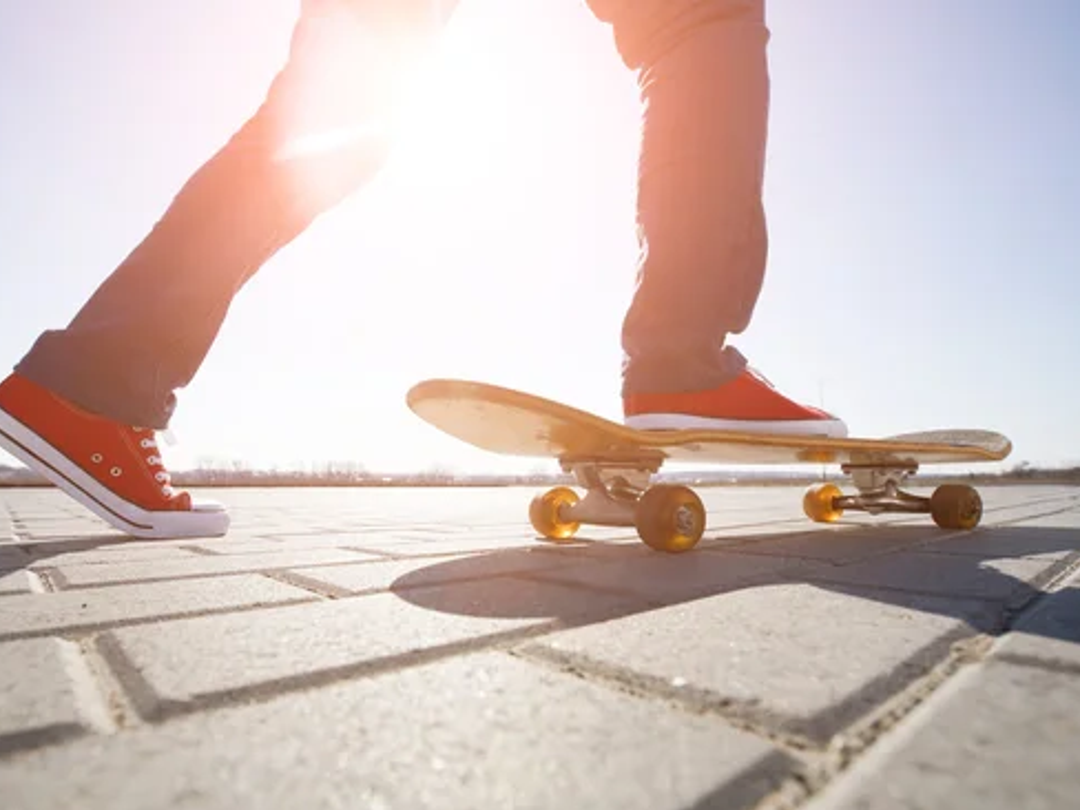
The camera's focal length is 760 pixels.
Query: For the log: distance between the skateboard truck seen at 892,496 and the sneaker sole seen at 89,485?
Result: 936 millimetres
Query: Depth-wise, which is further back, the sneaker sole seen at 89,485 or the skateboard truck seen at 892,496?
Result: the skateboard truck
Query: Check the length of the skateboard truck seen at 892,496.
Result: 224 millimetres
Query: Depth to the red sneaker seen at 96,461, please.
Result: 729 millimetres
